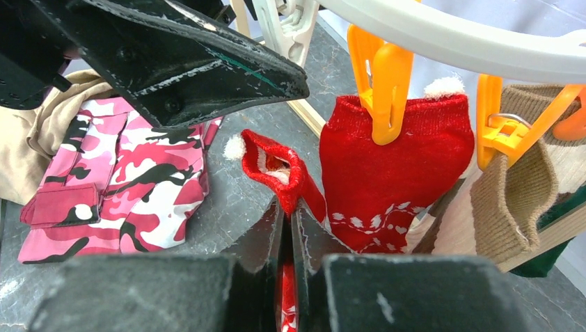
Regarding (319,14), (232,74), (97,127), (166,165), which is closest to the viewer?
(232,74)

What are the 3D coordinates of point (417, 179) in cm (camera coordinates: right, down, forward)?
(6.6, 0.7, 15.8)

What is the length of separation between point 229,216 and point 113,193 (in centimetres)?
18.0

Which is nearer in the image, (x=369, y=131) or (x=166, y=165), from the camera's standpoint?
(x=369, y=131)

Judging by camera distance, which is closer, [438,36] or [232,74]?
[438,36]

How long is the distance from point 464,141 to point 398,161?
0.102ft

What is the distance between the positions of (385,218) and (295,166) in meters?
0.086

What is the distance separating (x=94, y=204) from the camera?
17.50 inches

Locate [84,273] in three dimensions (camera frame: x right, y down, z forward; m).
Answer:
(-0.023, 0.012, 0.033)

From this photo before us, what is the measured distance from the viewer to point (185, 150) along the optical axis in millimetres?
507

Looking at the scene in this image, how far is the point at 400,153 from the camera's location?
148 mm

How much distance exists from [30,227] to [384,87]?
58.5cm

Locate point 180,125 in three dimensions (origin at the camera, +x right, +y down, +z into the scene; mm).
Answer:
(-56, -20, 150)

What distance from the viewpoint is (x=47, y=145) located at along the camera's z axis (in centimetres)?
49.6

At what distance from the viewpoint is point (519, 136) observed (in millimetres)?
125

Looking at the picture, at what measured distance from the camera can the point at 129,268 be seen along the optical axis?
3.3 cm

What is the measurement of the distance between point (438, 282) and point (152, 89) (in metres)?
0.141

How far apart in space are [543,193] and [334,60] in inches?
23.23

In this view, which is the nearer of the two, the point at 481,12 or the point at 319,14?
the point at 481,12

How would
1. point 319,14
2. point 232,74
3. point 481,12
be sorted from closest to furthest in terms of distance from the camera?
point 232,74 → point 481,12 → point 319,14

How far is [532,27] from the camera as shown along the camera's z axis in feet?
1.138

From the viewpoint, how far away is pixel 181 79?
13.4cm

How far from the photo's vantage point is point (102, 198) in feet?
1.485
